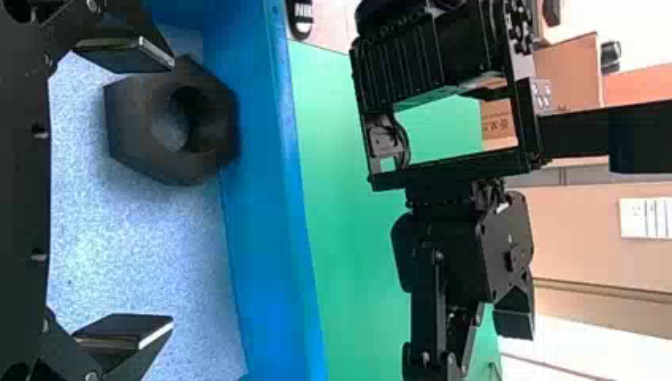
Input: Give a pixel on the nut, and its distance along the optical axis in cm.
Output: (130, 119), 25 centimeters
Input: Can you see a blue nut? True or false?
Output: False.
